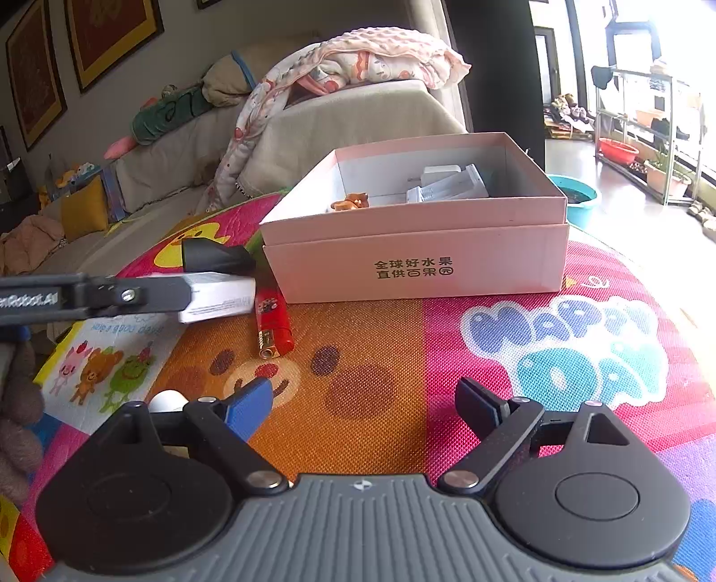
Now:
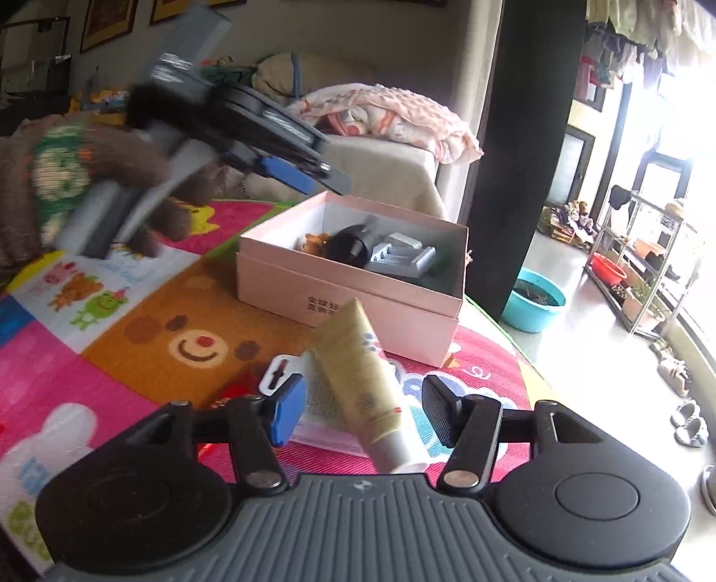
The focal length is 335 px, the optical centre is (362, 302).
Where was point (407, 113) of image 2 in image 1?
[379, 47]
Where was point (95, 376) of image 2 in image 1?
hidden
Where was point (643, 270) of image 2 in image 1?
[652, 139]
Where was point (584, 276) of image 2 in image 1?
[598, 164]
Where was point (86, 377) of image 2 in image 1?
hidden
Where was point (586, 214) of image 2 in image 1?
[576, 104]
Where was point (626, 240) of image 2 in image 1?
[625, 116]
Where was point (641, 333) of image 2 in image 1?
[675, 202]
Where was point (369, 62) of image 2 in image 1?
[311, 30]
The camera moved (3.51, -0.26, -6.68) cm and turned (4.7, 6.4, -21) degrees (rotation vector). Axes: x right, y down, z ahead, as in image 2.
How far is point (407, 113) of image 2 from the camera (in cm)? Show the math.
In image 1: (379, 47)
Lens distortion: too large to triangulate
Depth by eye ≈ 51.2 cm
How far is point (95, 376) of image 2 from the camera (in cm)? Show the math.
In image 1: hidden, so can't triangulate
Depth by eye ≈ 19.4 cm
